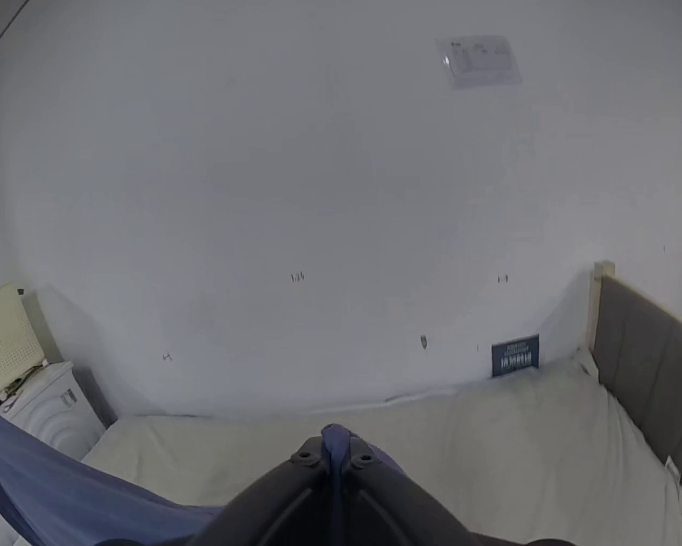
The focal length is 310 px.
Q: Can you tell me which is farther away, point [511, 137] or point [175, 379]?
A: Point [175, 379].
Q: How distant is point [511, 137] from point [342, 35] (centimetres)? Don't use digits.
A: Fifty-six centimetres.
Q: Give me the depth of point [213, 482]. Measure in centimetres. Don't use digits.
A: Seventy centimetres.
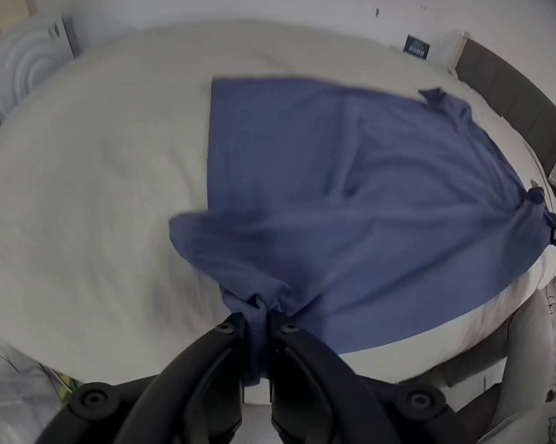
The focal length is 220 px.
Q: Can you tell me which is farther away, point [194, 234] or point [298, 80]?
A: Point [298, 80].
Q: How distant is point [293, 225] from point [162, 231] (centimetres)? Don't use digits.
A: Ten centimetres.
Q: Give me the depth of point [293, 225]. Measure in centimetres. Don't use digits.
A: Sixteen centimetres.
